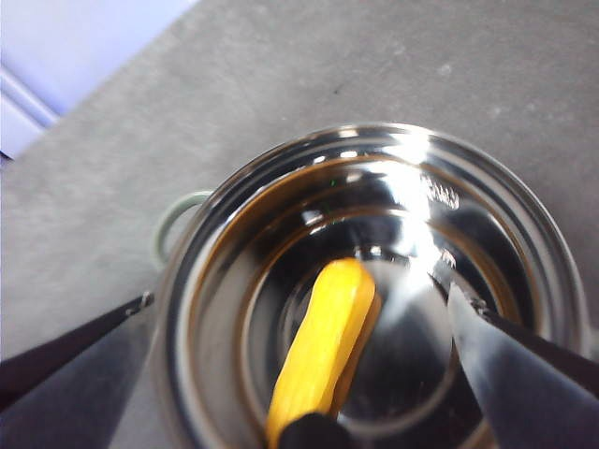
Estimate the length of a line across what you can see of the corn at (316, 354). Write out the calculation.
Real size ≈ 4.7 cm
Endpoints: (291, 345), (354, 369)
Apparent size = √((354 - 291)² + (369 - 345)²) = 67 px
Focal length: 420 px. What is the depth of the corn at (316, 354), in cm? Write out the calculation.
Depth = focal length × real size / apparent size = 420 × 4.7 / 67 = 29.5 cm
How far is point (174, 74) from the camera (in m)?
0.577
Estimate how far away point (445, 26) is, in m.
0.493
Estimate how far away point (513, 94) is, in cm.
42.2
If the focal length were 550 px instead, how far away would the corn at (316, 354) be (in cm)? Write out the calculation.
Depth = focal length × real size / apparent size = 550 × 4.7 / 67 = 38.6 cm
